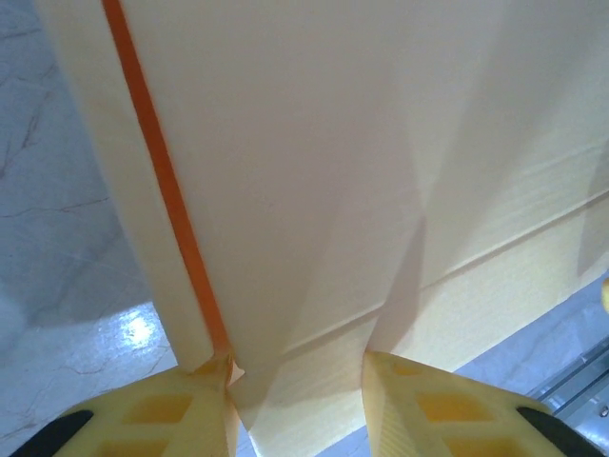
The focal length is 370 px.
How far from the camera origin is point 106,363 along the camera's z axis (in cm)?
10.7

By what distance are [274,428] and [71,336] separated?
0.06m

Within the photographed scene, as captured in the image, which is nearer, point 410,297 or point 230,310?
point 230,310

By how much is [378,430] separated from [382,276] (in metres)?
0.03

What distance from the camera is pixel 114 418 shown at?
0.06 meters

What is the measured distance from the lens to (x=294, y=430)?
0.09 m

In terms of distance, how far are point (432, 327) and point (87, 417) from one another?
0.08 meters

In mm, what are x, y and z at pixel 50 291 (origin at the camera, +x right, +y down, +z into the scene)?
(-64, 16, 95)

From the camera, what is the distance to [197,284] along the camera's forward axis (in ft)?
0.21

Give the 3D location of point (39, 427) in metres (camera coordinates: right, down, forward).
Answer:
(-0.073, 0.056, 0.104)

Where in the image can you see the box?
(314, 144)

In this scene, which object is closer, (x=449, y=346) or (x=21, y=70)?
(x=21, y=70)

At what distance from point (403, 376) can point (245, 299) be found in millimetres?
35

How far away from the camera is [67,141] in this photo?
0.09 meters

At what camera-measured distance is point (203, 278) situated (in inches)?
2.56

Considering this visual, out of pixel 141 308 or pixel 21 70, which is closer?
pixel 21 70

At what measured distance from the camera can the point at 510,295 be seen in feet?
0.38

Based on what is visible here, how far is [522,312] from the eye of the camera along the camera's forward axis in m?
0.12
